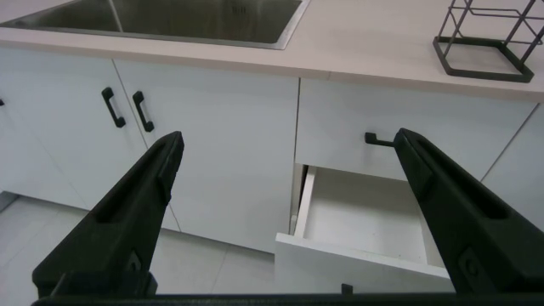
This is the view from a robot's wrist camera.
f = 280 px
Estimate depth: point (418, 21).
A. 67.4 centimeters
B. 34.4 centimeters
A
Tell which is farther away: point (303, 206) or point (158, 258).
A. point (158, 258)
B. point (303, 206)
A
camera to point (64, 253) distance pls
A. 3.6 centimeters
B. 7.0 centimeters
B
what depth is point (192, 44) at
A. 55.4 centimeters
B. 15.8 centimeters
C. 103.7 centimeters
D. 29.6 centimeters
A
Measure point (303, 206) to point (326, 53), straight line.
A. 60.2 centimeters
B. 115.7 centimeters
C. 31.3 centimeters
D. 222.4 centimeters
C
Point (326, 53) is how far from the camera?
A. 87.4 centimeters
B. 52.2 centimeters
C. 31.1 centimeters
B
